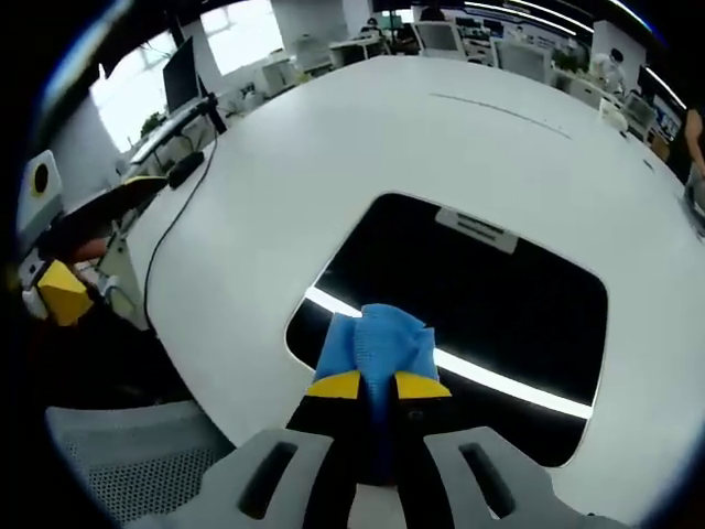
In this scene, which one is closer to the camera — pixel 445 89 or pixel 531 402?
pixel 531 402

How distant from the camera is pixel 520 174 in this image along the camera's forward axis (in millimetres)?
205

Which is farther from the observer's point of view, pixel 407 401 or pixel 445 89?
pixel 445 89

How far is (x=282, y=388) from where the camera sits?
135 millimetres

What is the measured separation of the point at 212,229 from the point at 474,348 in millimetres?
291

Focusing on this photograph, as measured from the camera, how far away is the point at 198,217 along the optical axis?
0.835 feet

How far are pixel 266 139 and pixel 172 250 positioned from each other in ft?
0.807

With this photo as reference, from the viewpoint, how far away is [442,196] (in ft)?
0.655

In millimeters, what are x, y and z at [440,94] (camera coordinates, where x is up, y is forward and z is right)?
(354, 354, 148)

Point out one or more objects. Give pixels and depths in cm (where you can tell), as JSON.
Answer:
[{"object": "blue cleaning cloth", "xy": [375, 336], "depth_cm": 11.2}, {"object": "white table", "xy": [331, 143], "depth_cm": 27.9}, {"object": "dark rectangular mirror", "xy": [474, 292]}, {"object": "monitor", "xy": [182, 72]}, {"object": "grey mesh chair", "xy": [132, 452]}]

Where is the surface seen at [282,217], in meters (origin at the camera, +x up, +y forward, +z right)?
(0.051, 0.216, -0.084)

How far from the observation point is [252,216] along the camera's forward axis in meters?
0.227

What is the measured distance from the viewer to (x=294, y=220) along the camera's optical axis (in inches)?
8.30

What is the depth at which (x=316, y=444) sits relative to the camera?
0.169 feet

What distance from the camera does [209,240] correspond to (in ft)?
0.730

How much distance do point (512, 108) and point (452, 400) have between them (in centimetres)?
50.9

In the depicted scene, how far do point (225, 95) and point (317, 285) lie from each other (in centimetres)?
513.1

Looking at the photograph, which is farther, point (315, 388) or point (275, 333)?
point (275, 333)
